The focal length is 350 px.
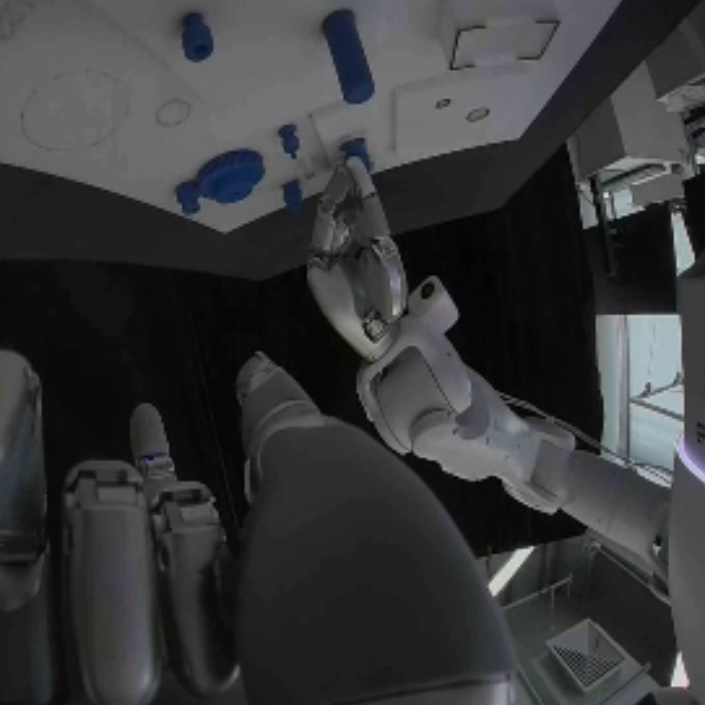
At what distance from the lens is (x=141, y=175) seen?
239mm

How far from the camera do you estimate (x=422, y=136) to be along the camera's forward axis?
347 millimetres

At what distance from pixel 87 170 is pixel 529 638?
3.068m

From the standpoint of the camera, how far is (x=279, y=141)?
28.9cm

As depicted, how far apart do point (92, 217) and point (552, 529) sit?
1819mm

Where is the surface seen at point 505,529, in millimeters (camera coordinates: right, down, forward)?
(719, 582, 1447)

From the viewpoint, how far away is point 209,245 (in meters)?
0.501

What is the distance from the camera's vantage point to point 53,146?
0.501 ft

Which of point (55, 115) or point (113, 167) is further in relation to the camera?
point (113, 167)

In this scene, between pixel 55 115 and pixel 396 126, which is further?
pixel 396 126

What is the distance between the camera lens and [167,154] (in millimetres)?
232

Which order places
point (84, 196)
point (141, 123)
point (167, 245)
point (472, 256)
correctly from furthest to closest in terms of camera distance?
point (472, 256), point (167, 245), point (84, 196), point (141, 123)

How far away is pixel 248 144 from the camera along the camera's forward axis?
0.889ft

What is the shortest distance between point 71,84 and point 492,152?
45.9 centimetres

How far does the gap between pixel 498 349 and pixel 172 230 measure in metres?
1.452

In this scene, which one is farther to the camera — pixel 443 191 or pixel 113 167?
pixel 443 191

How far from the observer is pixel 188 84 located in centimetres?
15.9

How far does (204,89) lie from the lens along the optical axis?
6.66 inches

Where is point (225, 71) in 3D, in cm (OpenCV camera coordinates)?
(-5.8, -12.5, 16.4)

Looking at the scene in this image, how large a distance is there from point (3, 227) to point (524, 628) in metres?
3.067

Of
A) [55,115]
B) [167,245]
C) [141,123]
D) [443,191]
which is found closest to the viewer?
[55,115]

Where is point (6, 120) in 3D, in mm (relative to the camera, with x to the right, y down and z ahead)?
(-165, -115, 112)

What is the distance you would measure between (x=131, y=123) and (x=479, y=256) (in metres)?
1.538
